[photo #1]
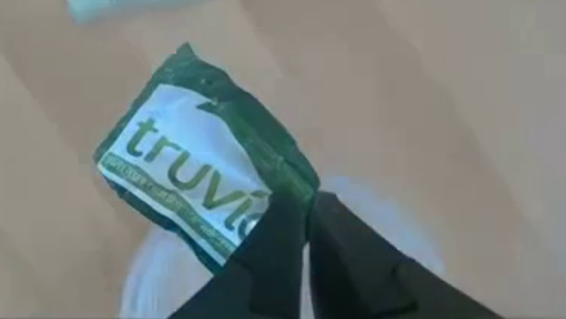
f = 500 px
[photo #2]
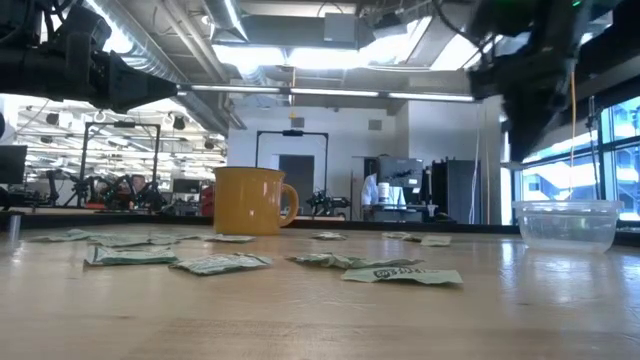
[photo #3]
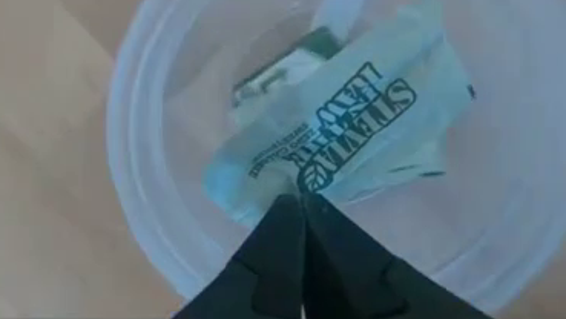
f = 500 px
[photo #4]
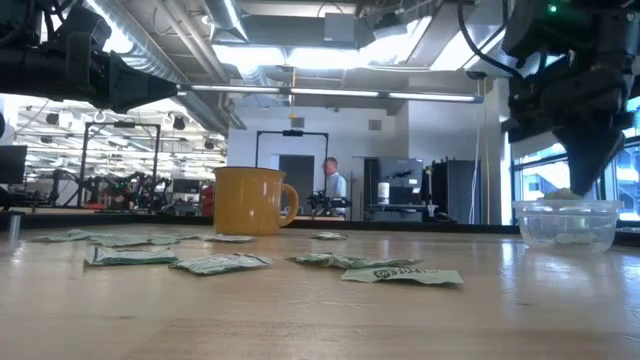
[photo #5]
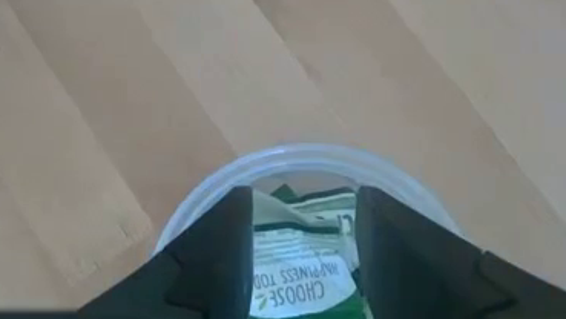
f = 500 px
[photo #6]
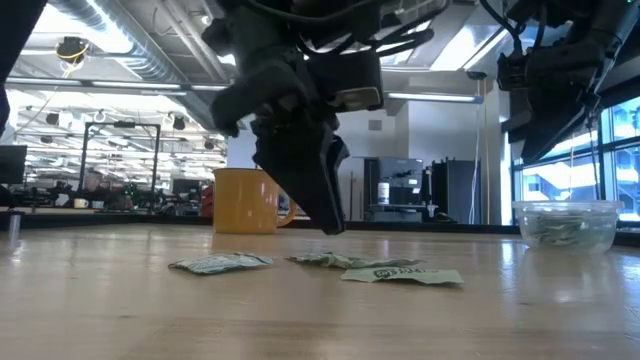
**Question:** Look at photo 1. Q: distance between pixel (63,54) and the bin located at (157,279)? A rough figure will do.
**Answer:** approx 102 millimeters

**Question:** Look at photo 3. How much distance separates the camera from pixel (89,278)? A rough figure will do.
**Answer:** Around 177 millimeters.

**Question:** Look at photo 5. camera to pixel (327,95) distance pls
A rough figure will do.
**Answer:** Maybe 215 millimeters.

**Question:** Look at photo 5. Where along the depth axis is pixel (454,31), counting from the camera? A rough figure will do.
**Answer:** About 216 millimeters.

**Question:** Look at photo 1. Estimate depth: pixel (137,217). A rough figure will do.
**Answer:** Somewhere near 206 millimeters.

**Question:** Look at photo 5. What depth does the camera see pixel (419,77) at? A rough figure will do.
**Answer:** 215 millimeters, roughly.

